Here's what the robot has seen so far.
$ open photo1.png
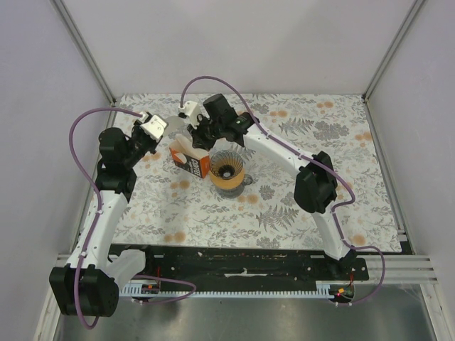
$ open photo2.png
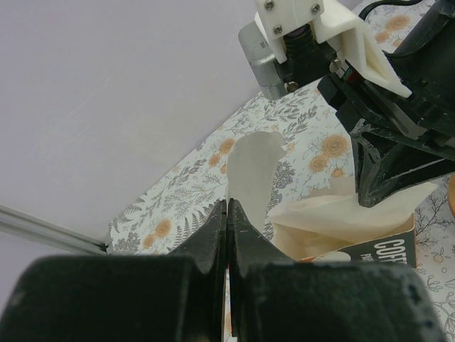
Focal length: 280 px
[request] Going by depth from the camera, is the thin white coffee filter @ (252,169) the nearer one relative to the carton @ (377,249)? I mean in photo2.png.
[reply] Yes.
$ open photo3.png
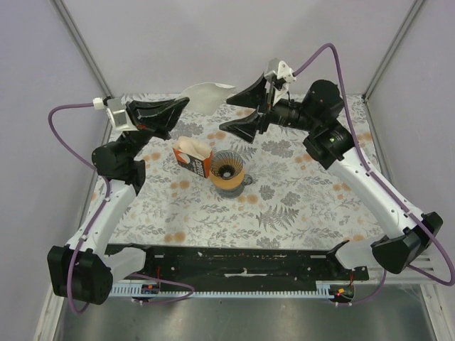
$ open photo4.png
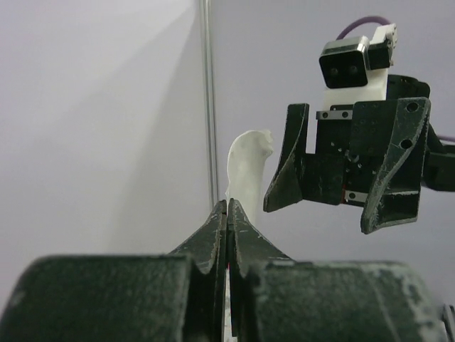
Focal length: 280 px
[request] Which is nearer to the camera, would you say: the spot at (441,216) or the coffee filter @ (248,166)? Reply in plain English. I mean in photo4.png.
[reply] In the comparison between the spot at (441,216) and the coffee filter @ (248,166), the closer to the camera is the coffee filter @ (248,166).
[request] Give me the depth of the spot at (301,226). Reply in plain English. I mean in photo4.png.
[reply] Along the camera's viewing axis, the spot at (301,226) is 913 millimetres out.
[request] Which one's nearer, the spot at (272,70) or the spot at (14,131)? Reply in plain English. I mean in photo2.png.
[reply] Between the spot at (272,70) and the spot at (14,131), the one closer to the camera is the spot at (272,70).
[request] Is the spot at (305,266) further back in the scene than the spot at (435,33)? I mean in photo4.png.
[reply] No.
